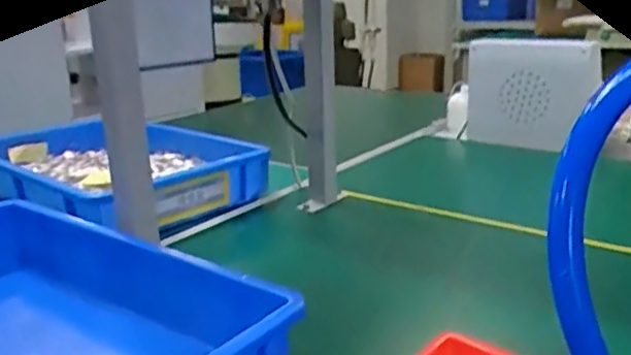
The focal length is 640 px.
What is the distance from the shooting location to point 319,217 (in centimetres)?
89.5

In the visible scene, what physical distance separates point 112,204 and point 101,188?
8.3cm

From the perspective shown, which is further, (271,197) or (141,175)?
(271,197)

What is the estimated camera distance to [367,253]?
0.830 meters

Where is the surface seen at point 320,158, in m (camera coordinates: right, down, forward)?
(0.007, -0.028, 0.922)

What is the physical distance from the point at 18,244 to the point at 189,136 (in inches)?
12.48

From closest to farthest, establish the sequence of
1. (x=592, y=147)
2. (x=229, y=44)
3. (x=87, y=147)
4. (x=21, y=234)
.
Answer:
(x=592, y=147) < (x=21, y=234) < (x=87, y=147) < (x=229, y=44)

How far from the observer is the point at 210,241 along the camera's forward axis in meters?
0.788

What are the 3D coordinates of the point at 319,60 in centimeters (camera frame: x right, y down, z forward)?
(0.5, -16.5, 89.4)

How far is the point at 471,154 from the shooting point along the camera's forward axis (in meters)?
1.197

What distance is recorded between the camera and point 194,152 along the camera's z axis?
38.56 inches

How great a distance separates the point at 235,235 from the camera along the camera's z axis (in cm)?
81.9

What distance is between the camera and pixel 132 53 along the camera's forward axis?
67.6cm

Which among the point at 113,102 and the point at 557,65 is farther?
the point at 557,65

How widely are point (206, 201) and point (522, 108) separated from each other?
0.628 m

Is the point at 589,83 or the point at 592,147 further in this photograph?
the point at 589,83

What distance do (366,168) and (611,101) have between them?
93.1 centimetres

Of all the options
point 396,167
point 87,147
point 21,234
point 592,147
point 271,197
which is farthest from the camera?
point 396,167

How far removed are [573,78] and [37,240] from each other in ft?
2.993

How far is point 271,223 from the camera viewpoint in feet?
2.822

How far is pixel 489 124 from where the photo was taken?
1207 millimetres

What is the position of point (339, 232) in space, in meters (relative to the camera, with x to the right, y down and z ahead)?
(0.033, 0.075, 0.863)

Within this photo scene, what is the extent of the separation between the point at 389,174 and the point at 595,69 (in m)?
0.403
